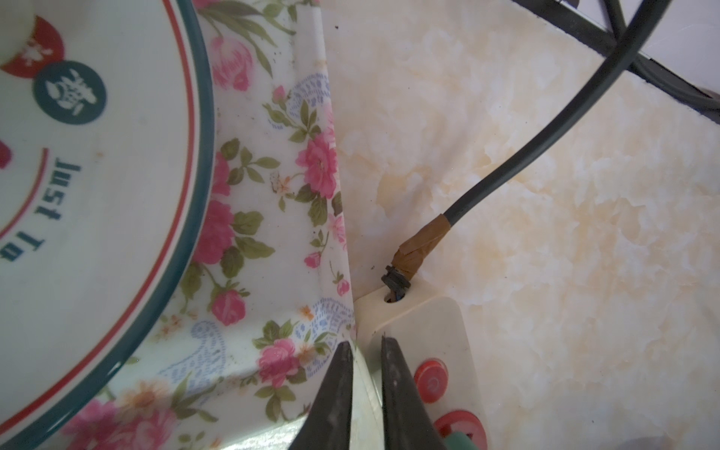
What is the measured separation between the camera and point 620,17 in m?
0.187

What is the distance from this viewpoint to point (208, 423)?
0.311 feet

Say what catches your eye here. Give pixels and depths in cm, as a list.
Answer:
- power strip (425,323): 10.5 cm

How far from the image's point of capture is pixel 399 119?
0.425ft

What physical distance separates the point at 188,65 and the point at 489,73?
0.492 feet

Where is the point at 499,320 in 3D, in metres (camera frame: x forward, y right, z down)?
(0.155, 0.084, 0.059)

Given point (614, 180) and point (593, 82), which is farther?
point (614, 180)

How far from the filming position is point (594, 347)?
0.605 feet

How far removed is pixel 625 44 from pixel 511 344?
0.150 meters

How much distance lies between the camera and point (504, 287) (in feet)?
0.509

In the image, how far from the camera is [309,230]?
11.3 centimetres

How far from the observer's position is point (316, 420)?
0.061 meters

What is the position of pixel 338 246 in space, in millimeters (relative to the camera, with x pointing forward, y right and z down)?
(104, -10, 11)

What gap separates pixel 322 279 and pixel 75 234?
0.084 m

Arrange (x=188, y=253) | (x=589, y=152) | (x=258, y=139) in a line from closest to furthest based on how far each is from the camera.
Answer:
(x=188, y=253) → (x=258, y=139) → (x=589, y=152)

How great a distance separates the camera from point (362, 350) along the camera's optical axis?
0.101 metres

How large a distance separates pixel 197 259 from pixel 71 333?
0.037 metres

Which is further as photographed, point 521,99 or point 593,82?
point 521,99
